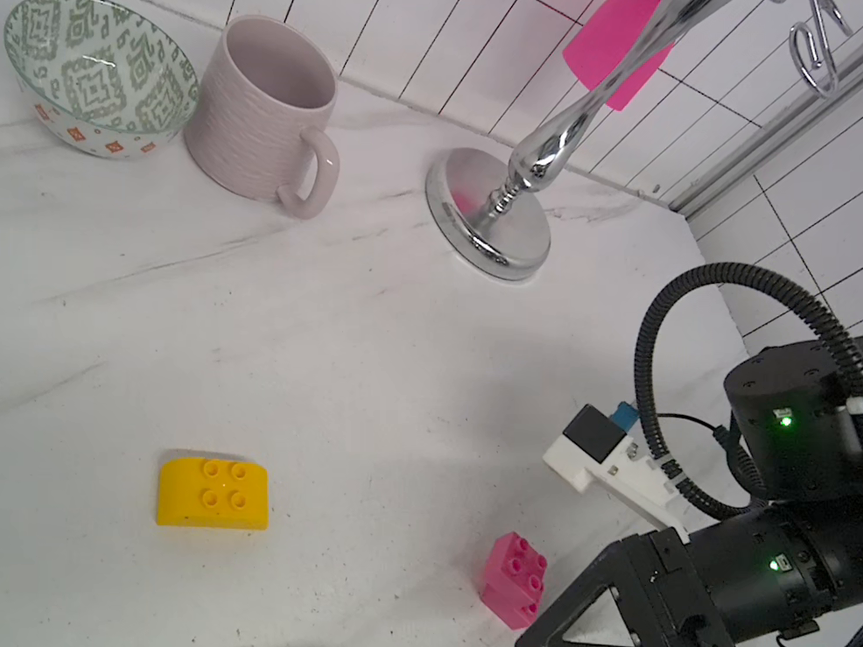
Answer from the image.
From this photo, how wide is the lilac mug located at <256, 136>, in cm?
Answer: Probably around 9 cm.
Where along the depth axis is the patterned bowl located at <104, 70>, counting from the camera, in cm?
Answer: Around 41 cm.
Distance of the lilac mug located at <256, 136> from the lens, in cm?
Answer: 42 cm from the camera.
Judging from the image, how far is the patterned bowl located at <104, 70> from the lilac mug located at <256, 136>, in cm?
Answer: 11 cm
